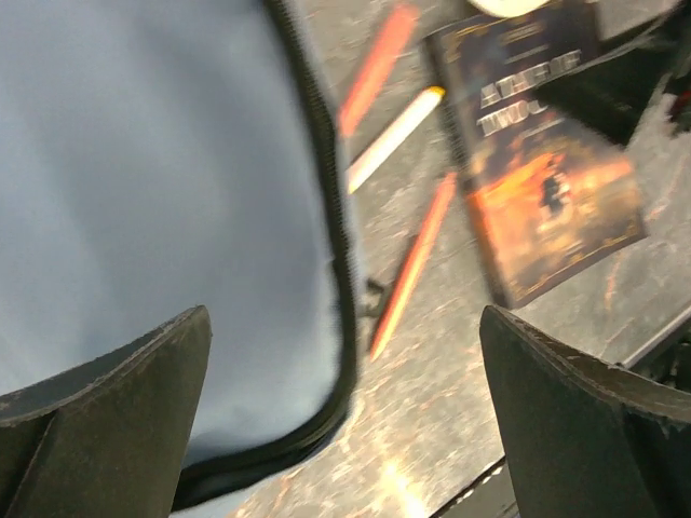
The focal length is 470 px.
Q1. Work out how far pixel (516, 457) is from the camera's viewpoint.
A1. approximately 0.118 m

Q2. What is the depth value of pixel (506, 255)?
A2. approximately 0.351 m

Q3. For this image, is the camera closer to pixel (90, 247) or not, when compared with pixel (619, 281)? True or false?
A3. true

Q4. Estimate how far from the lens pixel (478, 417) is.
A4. approximately 0.382 m

